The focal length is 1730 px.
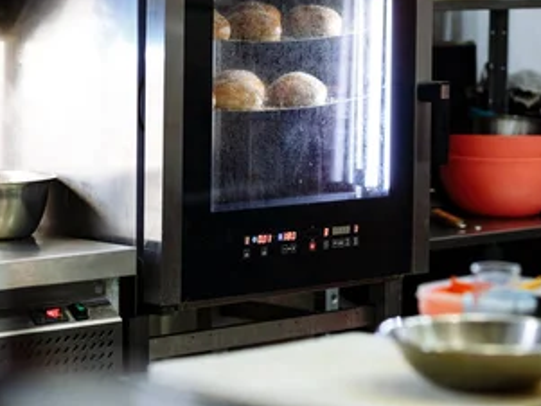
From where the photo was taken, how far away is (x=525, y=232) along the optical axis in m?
3.69

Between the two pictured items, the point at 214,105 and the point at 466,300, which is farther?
the point at 214,105

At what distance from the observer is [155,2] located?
3.11m

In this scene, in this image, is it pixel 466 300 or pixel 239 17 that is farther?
pixel 239 17

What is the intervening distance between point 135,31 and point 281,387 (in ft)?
9.26

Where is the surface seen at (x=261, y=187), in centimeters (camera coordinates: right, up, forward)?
(-2, 3, 332)

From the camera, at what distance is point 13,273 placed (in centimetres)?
296

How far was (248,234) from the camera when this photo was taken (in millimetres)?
3275

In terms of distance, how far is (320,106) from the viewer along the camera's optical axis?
3.35 meters

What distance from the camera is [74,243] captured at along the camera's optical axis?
3.23m

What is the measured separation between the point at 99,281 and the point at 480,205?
1.03m

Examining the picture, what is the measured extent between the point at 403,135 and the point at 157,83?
612 millimetres

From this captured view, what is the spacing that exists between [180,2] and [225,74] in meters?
0.21

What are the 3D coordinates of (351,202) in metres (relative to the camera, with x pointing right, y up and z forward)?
(0.16, 0.00, 3.44)

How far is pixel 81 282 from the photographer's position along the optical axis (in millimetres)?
3155

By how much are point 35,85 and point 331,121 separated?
579mm

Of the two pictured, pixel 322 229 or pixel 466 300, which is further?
pixel 322 229

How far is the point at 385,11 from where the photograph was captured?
137 inches

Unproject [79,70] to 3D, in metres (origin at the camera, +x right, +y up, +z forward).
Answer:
(-0.36, 0.25, 3.25)

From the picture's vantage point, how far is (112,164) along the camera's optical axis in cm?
322

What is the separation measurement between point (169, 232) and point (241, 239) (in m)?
0.17
